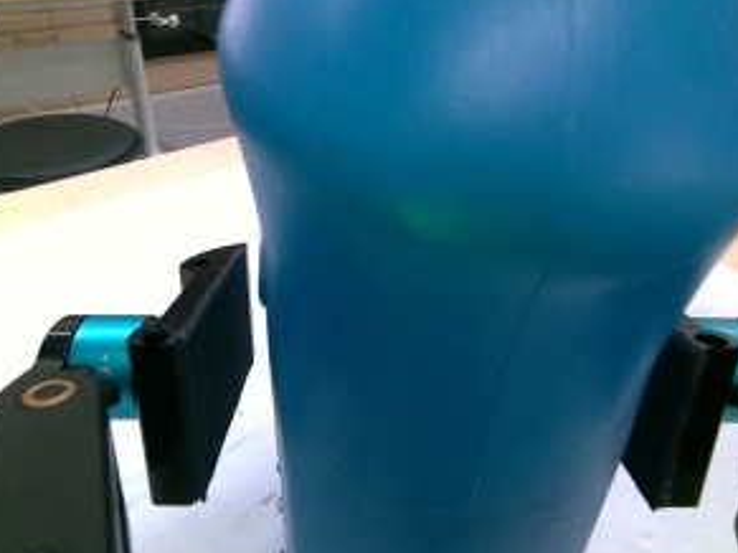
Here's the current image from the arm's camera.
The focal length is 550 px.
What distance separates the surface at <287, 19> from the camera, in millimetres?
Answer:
33 mm.
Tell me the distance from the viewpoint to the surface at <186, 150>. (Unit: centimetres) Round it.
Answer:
43 cm.
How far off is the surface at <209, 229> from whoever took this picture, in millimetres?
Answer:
316 mm.
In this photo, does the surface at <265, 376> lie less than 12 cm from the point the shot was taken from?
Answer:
No.
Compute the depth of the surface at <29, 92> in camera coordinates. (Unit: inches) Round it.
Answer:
59 in.
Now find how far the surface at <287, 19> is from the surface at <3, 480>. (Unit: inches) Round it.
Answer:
2 in.
